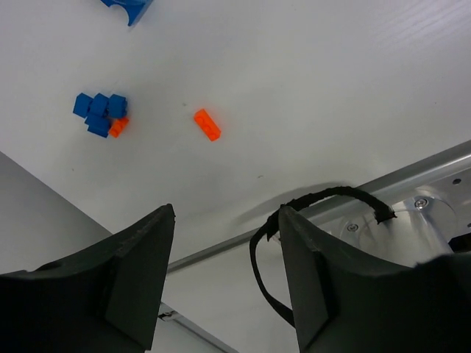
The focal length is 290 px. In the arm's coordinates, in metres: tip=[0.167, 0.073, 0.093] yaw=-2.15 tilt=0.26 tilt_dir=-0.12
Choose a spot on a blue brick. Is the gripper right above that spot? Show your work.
Blue brick: pixel (84, 101)
Going straight down, the gripper lands at: (243, 128)
Gap right in the image ~ -0.118 m
Gap up in the image ~ 0.022 m
Image right, in the arm's axes = (cos(yaw), sin(yaw)) = (cos(-2.15), sin(-2.15)) = (-0.547, -0.837)
Image up, in the arm's axes = (-sin(yaw), cos(yaw)) = (0.837, -0.547)
Move = gap right * image right + gap up * image up = -0.118 * (-0.547, -0.837) + 0.022 * (0.837, -0.547) = (0.083, 0.087) m
Target = tip + move = (0.167, 0.073) + (0.083, 0.087) = (0.250, 0.160) m
Distance to move = sqrt(0.083**2 + 0.087**2) = 0.120 m
Lined up (within 0.02 m)? 0.120 >= 0.02, so no
